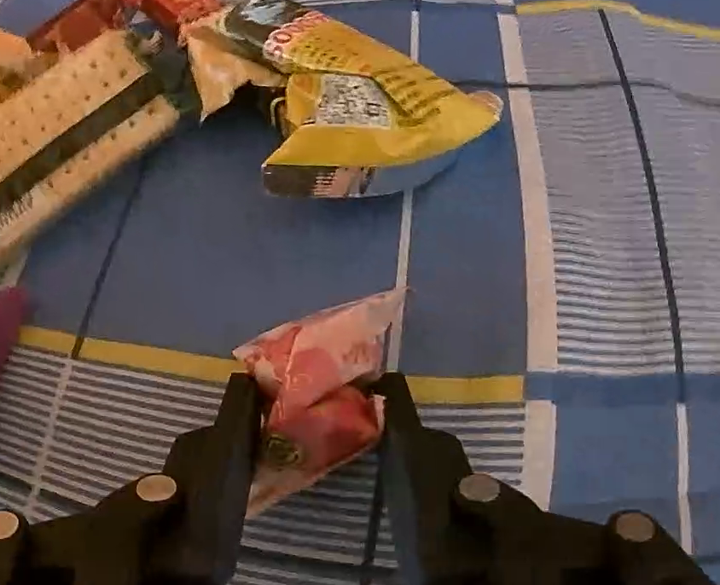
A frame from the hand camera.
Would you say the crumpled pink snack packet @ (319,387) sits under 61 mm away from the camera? no
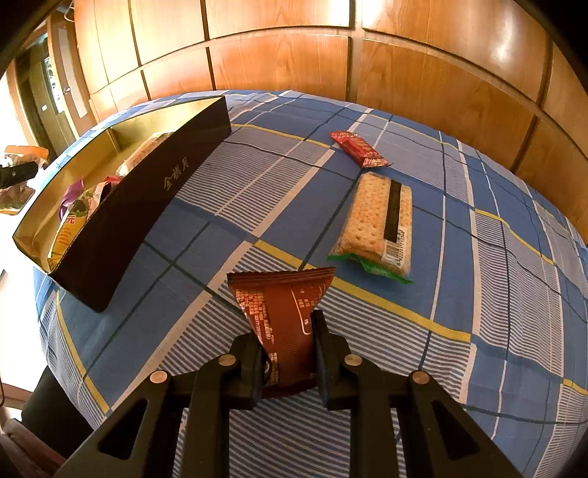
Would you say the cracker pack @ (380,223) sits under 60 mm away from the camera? no
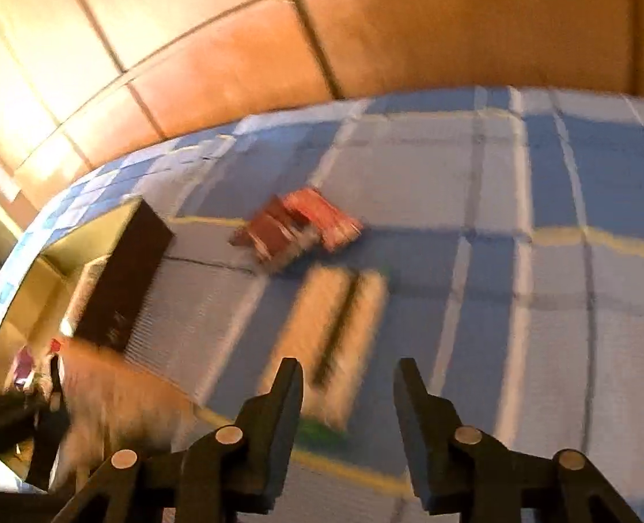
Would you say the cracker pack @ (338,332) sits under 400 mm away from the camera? yes
